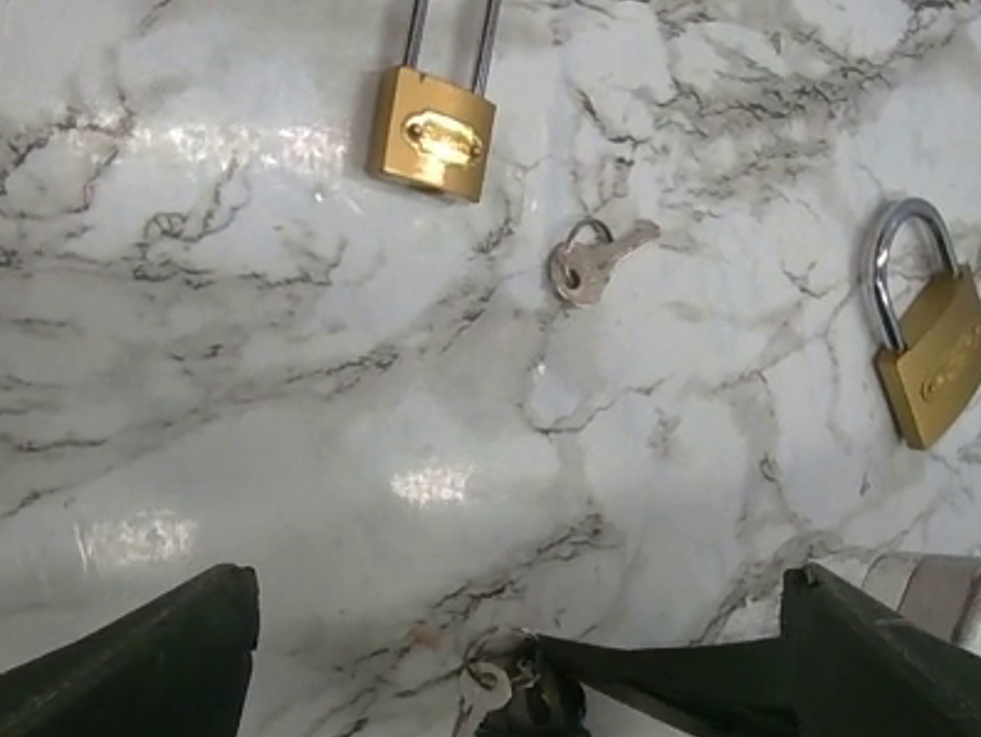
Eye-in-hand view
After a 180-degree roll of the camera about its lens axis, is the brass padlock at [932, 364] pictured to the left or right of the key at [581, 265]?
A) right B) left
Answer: B
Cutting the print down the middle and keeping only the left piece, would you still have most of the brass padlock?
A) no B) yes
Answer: A
